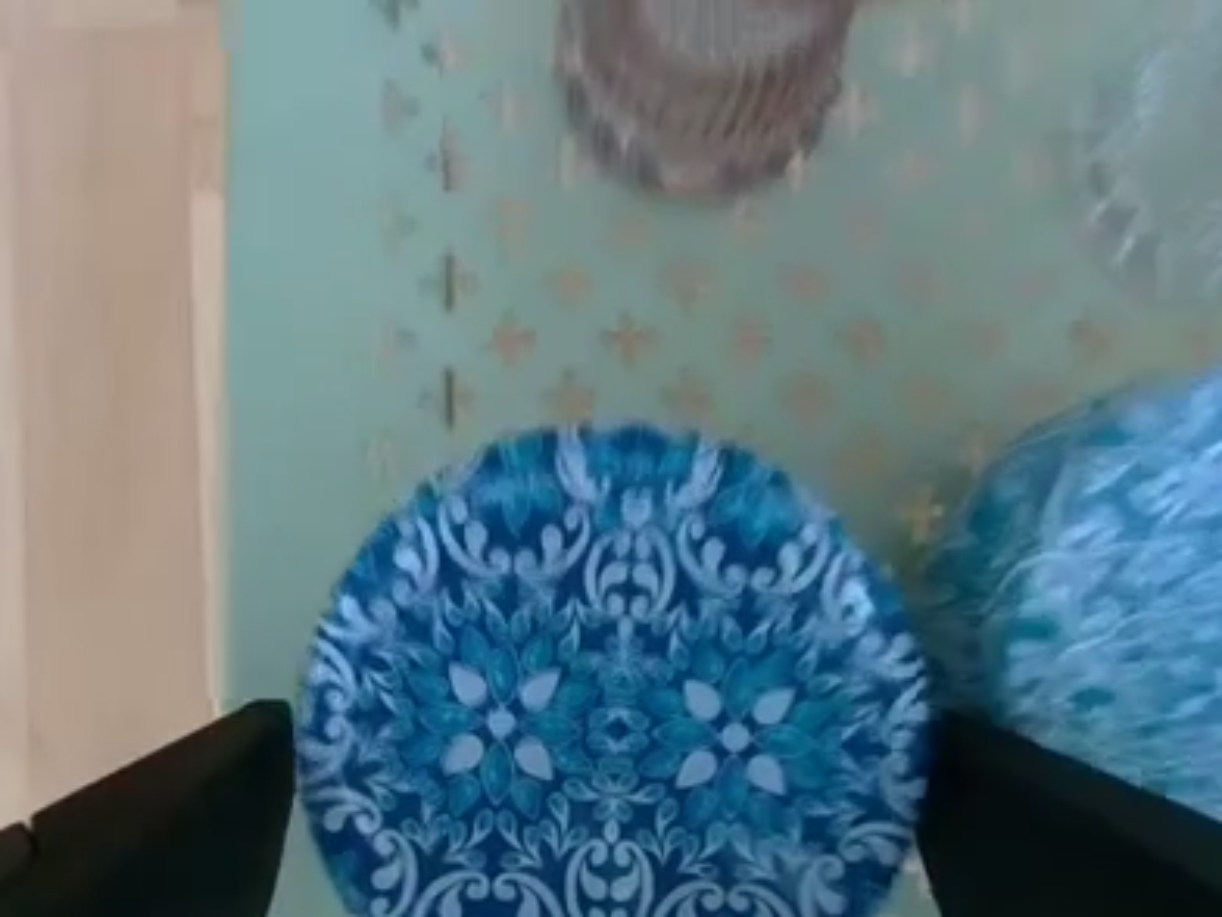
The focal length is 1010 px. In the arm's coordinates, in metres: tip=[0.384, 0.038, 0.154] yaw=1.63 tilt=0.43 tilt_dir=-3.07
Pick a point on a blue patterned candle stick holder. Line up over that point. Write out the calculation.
Blue patterned candle stick holder: pixel (615, 734)
Where the gripper would land: (594, 748)
Error right in the image: about 0.001 m
Error up in the image: about 0.003 m
Image right, in the arm's axes = (cos(yaw), sin(yaw)) = (cos(1.63), sin(1.63)) = (-0.059, 0.998)
Image up, in the arm's axes = (-sin(yaw), cos(yaw)) = (-0.998, -0.059)
Move = error right * image right + error up * image up = 0.001 * (-0.059, 0.998) + 0.003 * (-0.998, -0.059) = (-0.003, 0.001) m
New position = tip + move = (0.384, 0.038) + (-0.003, 0.001) = (0.381, 0.039) m
Distance to move = sqrt((-0.003)^2 + 0.001^2) = 0.003 m
Lined up before the move (within 0.02 m)? 0.003 < 0.02, so yes
